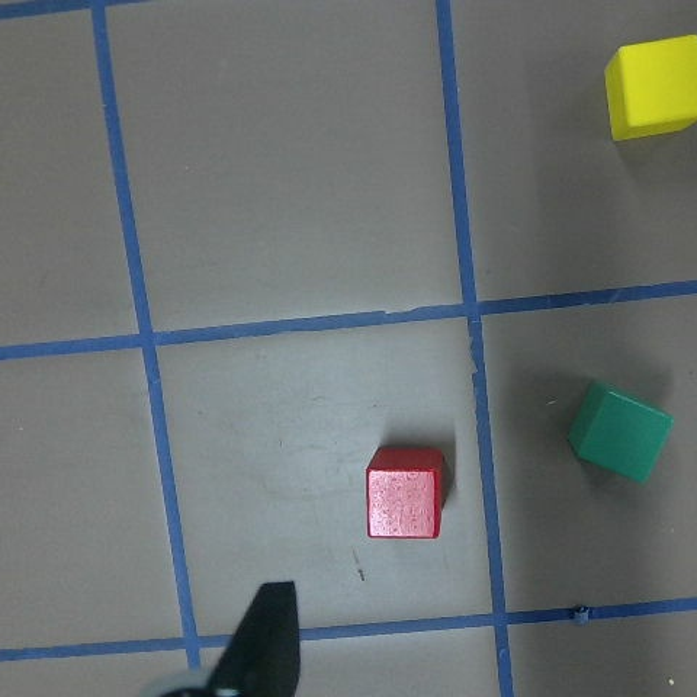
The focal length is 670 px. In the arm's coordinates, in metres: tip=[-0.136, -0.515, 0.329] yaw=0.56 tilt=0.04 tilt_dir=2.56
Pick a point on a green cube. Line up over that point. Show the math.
Green cube: pixel (617, 431)
Where the gripper would land: (473, 393)
Offset right in the image ≈ 0.093 m
Offset up in the image ≈ -0.021 m
Image right, in the arm's axes = (cos(yaw), sin(yaw)) = (cos(0.56), sin(0.56)) = (0.847, 0.531)
Image up, in the arm's axes = (-sin(yaw), cos(yaw)) = (-0.531, 0.847)
Move = offset right × image right + offset up × image up = 0.093 × (0.847, 0.531) + (-0.021) × (-0.531, 0.847) = (0.090, 0.032) m
New position = tip + move = (-0.136, -0.515) + (0.090, 0.032) = (-0.046, -0.483) m
Distance to move = √(0.090² + 0.032²) = 0.096 m
Already lined up (within 0.02 m)? 0.096 ≥ 0.02, so no
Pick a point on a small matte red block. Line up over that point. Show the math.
Small matte red block: pixel (404, 475)
Where the gripper would land: (473, 393)
Offset right in the image ≈ -0.049 m
Offset up in the image ≈ -0.047 m
Image right, in the arm's axes = (cos(yaw), sin(yaw)) = (cos(0.56), sin(0.56)) = (0.847, 0.531)
Image up, in the arm's axes = (-sin(yaw), cos(yaw)) = (-0.531, 0.847)
Move = offset right × image right + offset up × image up = -0.049 × (0.847, 0.531) + (-0.047) × (-0.531, 0.847) = (-0.017, -0.066) m
New position = tip + move = (-0.136, -0.515) + (-0.017, -0.066) = (-0.153, -0.581) m
Distance to move = √((-0.017)² + (-0.066)²) = 0.068 m
Already lined up (within 0.02 m)? 0.068 ≥ 0.02, so no
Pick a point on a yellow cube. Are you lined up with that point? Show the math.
Yellow cube: pixel (655, 90)
Where the gripper would land: (473, 393)
Offset right in the image ≈ 0.116 m
Offset up in the image ≈ 0.195 m
Image right, in the arm's axes = (cos(yaw), sin(yaw)) = (cos(0.56), sin(0.56)) = (0.847, 0.531)
Image up, in the arm's axes = (-sin(yaw), cos(yaw)) = (-0.531, 0.847)
Move = offset right × image right + offset up × image up = 0.116 × (0.847, 0.531) + 0.195 × (-0.531, 0.847) = (-0.005, 0.227) m
New position = tip + move = (-0.136, -0.515) + (-0.005, 0.227) = (-0.141, -0.288) m
Distance to move = √((-0.005)² + 0.227²) = 0.227 m
Lined up (within 0.02 m)? 0.227 ≥ 0.02, so no
